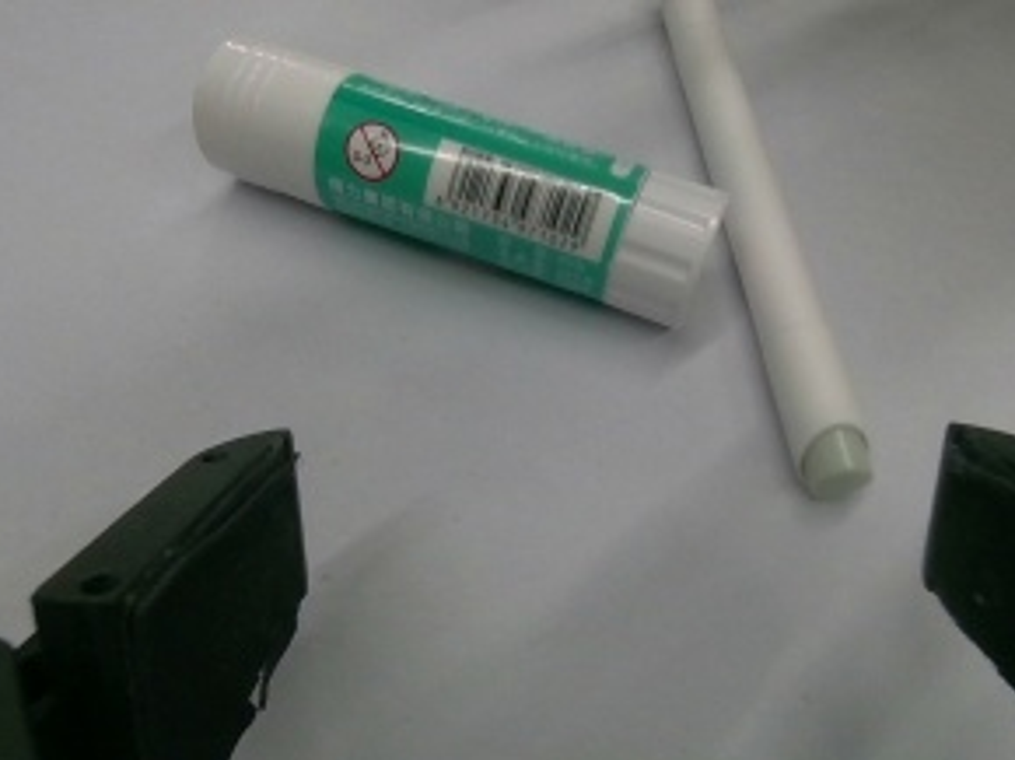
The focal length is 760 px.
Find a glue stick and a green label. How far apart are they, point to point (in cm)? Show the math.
Glue stick: at (393, 159), depth ≈ 13.2 cm
Green label: at (467, 183), depth ≈ 13.0 cm
Difference in the image plane ≈ 1.4 cm
Depth difference = 13.2 − 13.0 = 0.2 cm
Distance = √(difference in the image plane² + depth difference²) = √(1.4² + 0.2²) = 1.4 cm
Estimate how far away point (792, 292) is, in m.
0.138
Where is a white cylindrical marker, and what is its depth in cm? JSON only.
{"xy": [827, 450], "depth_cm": 12.1}
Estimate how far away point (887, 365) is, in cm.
14.1
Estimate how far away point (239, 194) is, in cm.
15.4
